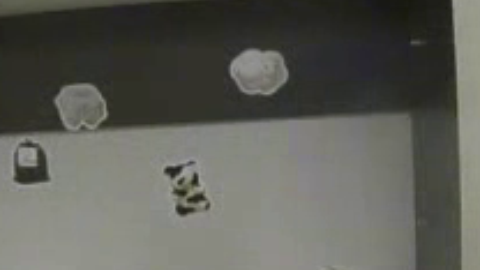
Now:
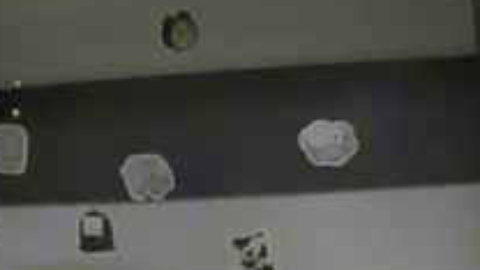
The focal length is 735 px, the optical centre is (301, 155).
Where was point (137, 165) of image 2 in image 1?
[71, 95]
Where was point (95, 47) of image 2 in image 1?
out of view
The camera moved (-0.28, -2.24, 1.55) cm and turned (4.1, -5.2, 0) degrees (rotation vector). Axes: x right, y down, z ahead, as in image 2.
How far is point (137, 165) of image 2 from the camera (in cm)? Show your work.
Same point in image 1: (71, 95)
Lens distortion: too large to triangulate
Depth by eye ≈ 65.4 cm
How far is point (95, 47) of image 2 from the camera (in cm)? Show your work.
Same point in image 1: out of view, so can't triangulate
Depth by eye ≈ 65.3 cm
